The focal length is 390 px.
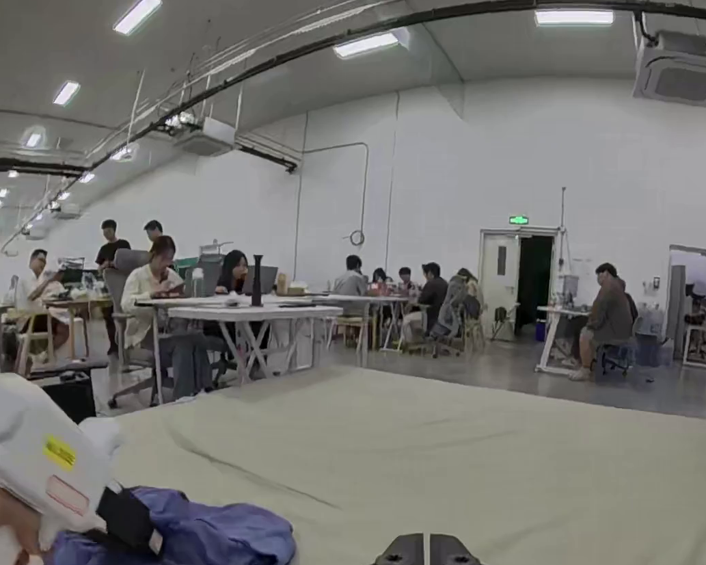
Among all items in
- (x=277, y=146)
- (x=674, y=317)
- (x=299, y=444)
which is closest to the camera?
(x=299, y=444)

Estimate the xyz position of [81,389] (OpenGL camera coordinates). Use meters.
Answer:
(-1.305, -0.413, -1.532)

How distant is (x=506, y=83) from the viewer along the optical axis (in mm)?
6849

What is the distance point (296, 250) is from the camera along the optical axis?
9328 millimetres

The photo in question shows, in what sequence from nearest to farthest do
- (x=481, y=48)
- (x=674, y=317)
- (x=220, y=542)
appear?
(x=220, y=542), (x=674, y=317), (x=481, y=48)

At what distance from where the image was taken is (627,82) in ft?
18.221

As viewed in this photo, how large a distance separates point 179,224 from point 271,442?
11.846 metres

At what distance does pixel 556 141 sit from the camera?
630.0 centimetres

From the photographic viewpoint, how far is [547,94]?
6.398 meters

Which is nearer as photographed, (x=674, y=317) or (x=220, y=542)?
(x=220, y=542)

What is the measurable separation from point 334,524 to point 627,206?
281.53 inches

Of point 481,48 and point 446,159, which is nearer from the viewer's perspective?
point 481,48

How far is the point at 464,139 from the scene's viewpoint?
286.09 inches

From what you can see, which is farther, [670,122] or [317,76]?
[317,76]

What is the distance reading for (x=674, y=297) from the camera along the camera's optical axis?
5058 mm

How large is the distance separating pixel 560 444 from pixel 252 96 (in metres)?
9.617

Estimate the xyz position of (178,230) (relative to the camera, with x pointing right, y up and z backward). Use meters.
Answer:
(-5.275, 1.745, -11.240)

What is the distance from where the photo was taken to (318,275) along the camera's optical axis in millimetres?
8933

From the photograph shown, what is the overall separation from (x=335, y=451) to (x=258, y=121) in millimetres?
10740

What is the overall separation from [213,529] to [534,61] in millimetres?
7957

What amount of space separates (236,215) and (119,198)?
345.9 cm

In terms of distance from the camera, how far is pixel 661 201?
5230 mm

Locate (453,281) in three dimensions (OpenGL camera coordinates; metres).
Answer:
(1.227, 0.032, -4.701)
